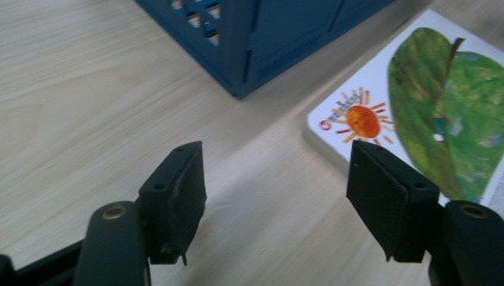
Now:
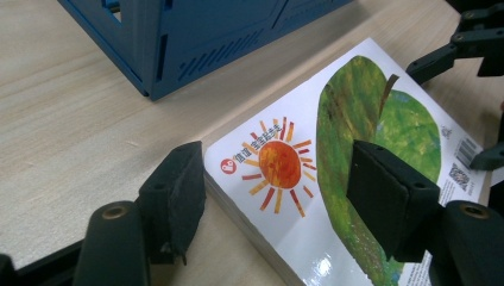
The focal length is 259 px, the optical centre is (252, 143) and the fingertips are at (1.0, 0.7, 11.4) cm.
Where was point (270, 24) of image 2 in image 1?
[326, 28]
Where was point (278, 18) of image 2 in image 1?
[334, 22]
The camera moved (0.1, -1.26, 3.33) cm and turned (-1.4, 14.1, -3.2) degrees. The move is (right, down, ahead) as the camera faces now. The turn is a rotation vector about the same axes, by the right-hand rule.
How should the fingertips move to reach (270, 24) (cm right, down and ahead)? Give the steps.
Same point in image 1: (326, 28)
Lens distortion: small
With the camera's turn undone = (326, 28) rotated by (1.4, -14.1, 3.2) degrees = (267, 28)
Shift in y = 28 - 24 = 4 px, too small to triangulate
Depth by eye ≈ 15.2 cm
Right of the camera = (x - centre x) * depth / focal length = (270 - 252) * 15.2 / 259 = 1.1 cm
Down from the camera = (y - centre y) * depth / focal length = (24 - 143) * 15.2 / 259 = -7.0 cm
Offset = (right, down, depth) - fingertips = (1.1, -7.0, 15.2) - (1.0, 0.7, 11.4) = (0.1, -7.7, 3.8) cm
Would closing now pinch that exact spot? no
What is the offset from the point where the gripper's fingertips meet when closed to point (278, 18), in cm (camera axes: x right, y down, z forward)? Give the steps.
Same point in image 1: (334, 22)
Lens distortion: small
With the camera's turn undone = (334, 22) rotated by (1.4, -14.1, 3.2) degrees = (275, 23)
Shift in y = 23 - 18 = 5 px, too small to triangulate
Depth by eye ≈ 15.3 cm
Right of the camera = (x - centre x) * depth / focal length = (278 - 252) * 15.3 / 259 = 1.5 cm
Down from the camera = (y - centre y) * depth / focal length = (18 - 143) * 15.3 / 259 = -7.4 cm
Offset = (right, down, depth) - fingertips = (1.5, -7.4, 15.3) - (1.0, 0.7, 11.4) = (0.5, -8.1, 3.9) cm
Would closing now pinch that exact spot? no
